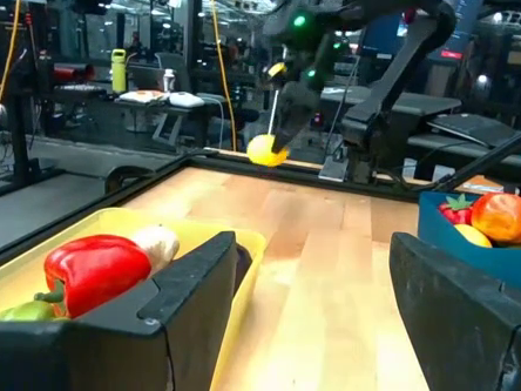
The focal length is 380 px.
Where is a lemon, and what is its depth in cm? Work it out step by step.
Location: (259, 154)
Edge pixels: (252, 139), (278, 164)
Size in pixels = √((278 − 252)² + (164 − 139)²) = 36 px
Actual size ≈ 5.8 cm
Depth = focal length × actual size / size in pixels = 380 × 5.8 / 36 = 61.2 cm
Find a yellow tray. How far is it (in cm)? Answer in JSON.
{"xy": [7, 287], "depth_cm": 33.5}
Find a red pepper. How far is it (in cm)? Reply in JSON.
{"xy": [97, 265], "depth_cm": 30.5}
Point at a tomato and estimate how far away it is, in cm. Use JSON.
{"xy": [505, 215], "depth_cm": 46.7}
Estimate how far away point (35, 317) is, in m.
0.257
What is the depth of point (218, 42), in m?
3.193
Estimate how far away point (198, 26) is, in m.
3.213
